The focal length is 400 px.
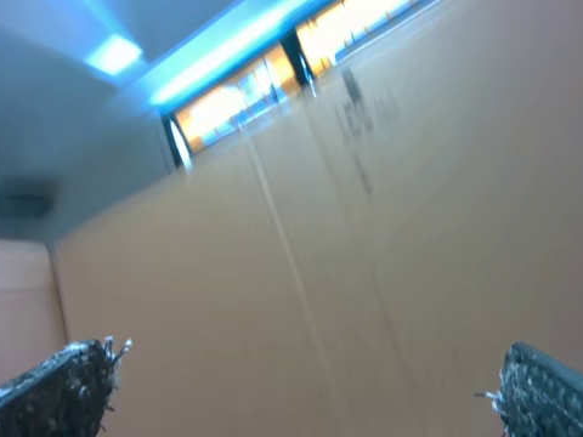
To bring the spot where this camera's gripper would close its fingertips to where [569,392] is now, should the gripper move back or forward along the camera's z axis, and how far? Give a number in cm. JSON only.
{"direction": "back", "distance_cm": 2.5}

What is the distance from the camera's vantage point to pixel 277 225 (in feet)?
2.328

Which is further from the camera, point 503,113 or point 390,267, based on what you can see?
point 390,267

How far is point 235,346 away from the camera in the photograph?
76.2cm

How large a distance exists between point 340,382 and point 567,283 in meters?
0.379

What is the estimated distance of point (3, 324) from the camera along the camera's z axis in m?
0.872

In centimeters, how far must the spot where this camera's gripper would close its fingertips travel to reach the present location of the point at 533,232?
53.7

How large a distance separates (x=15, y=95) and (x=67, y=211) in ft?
2.096

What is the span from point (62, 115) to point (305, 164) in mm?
1170

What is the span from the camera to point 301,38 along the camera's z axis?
1042mm

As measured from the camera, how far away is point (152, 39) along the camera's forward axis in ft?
3.080

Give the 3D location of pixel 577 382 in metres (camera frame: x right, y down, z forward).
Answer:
(0.053, 0.031, 0.070)

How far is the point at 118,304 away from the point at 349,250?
1.836 ft

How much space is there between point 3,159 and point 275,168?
4.864ft

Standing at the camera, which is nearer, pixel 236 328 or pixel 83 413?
pixel 83 413

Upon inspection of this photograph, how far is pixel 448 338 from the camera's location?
0.579 m

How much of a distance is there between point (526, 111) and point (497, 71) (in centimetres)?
7.1

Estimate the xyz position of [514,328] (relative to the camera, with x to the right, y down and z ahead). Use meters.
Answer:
(0.314, 0.155, 0.536)

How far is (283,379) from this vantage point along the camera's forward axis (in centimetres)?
71.5

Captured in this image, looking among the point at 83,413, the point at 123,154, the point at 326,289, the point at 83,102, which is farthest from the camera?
the point at 123,154

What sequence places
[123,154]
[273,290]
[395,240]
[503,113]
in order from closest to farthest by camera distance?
[503,113] → [395,240] → [273,290] → [123,154]

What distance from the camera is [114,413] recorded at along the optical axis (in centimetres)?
90.5

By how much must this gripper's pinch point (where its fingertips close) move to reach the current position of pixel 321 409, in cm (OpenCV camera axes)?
(4.8, 29.7, 58.5)

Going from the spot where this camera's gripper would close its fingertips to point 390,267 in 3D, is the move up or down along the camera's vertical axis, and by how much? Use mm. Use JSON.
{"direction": "down", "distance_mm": 43}

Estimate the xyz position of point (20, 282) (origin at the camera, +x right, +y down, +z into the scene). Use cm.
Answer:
(-61.5, 14.5, 92.1)

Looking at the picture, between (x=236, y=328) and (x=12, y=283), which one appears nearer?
(x=236, y=328)

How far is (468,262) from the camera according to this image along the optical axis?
1.844ft
